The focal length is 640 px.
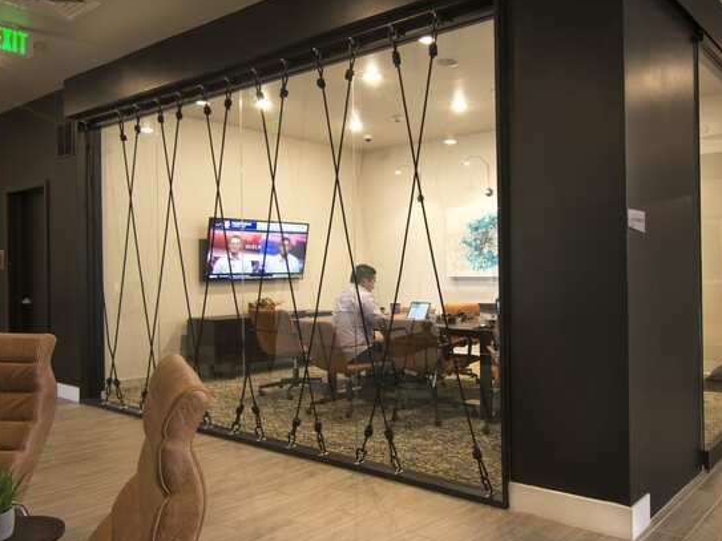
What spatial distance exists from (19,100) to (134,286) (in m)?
2.58

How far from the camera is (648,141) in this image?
3.00 m

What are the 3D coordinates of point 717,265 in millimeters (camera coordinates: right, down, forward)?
(2262, -34, 3987)

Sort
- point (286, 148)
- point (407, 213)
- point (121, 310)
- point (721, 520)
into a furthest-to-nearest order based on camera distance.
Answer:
point (121, 310), point (286, 148), point (407, 213), point (721, 520)

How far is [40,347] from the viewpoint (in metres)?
2.87

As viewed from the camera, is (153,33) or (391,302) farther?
(153,33)

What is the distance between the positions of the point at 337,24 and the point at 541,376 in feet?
7.59

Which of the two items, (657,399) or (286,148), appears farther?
(286,148)

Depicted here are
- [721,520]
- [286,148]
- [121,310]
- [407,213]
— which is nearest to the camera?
[721,520]

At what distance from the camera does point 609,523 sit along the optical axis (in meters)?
2.77

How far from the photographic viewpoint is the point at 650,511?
9.61 ft

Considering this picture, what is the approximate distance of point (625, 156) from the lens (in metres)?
2.76

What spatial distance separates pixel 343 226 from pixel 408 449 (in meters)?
1.41

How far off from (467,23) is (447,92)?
37cm

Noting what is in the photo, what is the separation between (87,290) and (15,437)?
10.9 ft

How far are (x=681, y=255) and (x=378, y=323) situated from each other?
1.74 m

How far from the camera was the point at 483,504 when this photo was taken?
125 inches

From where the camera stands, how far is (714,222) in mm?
3942

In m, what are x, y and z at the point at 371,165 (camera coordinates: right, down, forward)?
(0.06, -0.63, 3.84)

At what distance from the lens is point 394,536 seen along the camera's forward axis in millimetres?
2855

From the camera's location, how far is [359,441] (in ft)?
12.8

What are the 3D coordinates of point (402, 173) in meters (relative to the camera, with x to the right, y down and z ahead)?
(0.24, -0.56, 3.68)

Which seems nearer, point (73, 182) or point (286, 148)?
point (286, 148)
